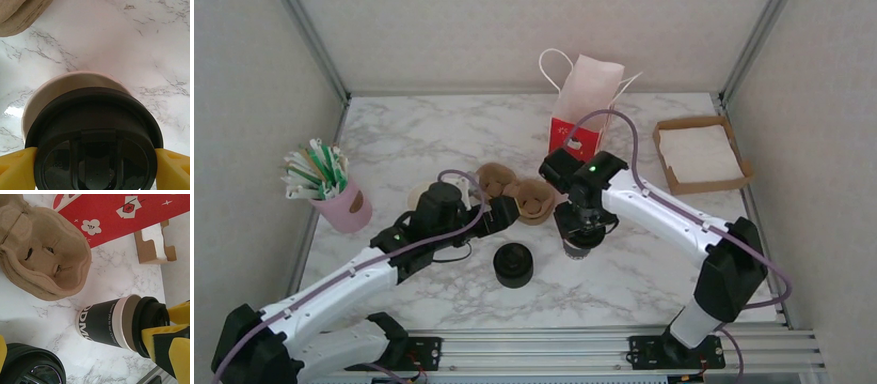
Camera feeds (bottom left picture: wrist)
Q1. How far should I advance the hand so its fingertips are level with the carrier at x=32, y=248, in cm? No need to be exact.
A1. About 16 centimeters, forward only.

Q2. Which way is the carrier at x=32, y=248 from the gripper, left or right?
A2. Should be left.

